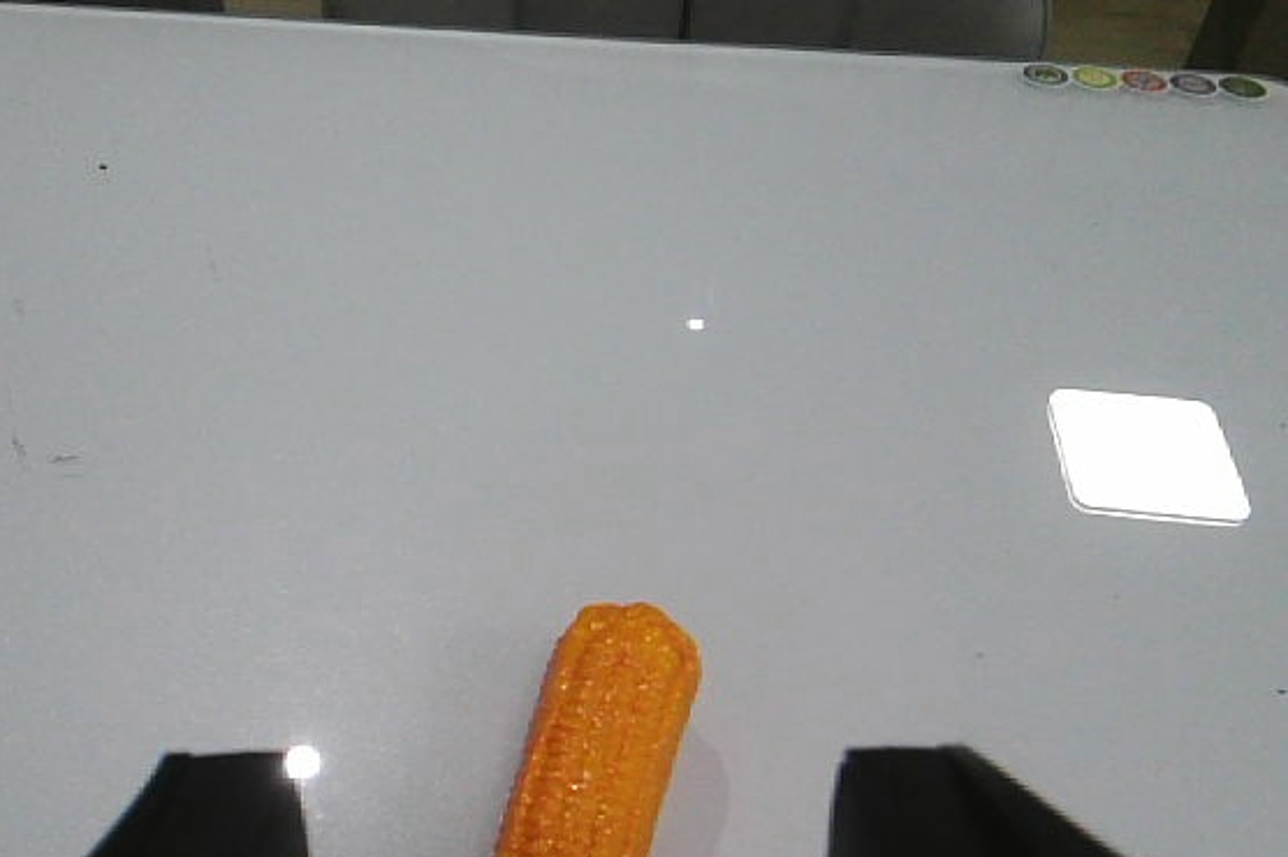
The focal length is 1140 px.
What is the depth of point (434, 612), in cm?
40.3
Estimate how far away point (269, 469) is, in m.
0.450
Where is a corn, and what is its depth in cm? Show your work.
Location: (626, 665)
Edges: (507, 814), (647, 853)
Size in the image = √((647 - 507)² + (853 - 814)²) = 145 px
True size ≈ 4.0 cm
Distance = focal length × true size / size in the image = 1140 × 4.0 / 145 = 31.4 cm
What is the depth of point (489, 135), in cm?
62.5
